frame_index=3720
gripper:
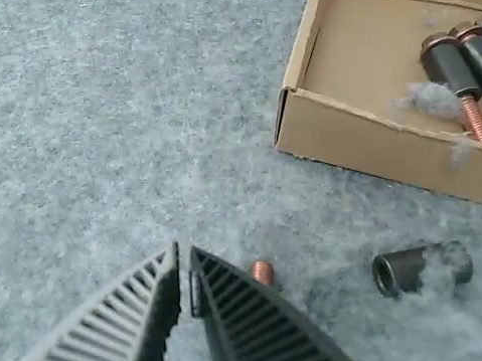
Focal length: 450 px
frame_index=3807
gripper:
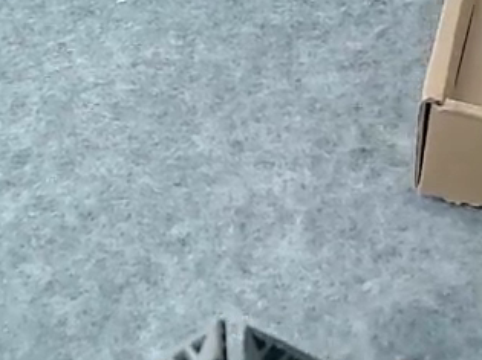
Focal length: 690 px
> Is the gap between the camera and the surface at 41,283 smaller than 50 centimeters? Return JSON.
{"estimate": true}
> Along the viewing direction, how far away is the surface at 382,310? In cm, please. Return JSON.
{"estimate_cm": 19.3}
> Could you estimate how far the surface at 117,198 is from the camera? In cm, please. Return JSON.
{"estimate_cm": 23.9}
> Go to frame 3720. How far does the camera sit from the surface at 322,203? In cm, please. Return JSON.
{"estimate_cm": 20.4}
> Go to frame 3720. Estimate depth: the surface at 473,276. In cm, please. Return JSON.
{"estimate_cm": 18.6}
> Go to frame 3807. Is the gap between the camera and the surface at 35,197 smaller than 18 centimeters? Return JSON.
{"estimate": false}
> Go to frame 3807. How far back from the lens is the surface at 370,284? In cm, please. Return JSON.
{"estimate_cm": 19.9}
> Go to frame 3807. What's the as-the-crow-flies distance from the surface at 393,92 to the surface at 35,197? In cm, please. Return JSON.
{"estimate_cm": 13.1}
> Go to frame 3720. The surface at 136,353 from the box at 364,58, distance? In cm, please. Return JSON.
{"estimate_cm": 21.3}
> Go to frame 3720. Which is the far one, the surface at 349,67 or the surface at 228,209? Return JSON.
{"estimate": "surface at 349,67"}
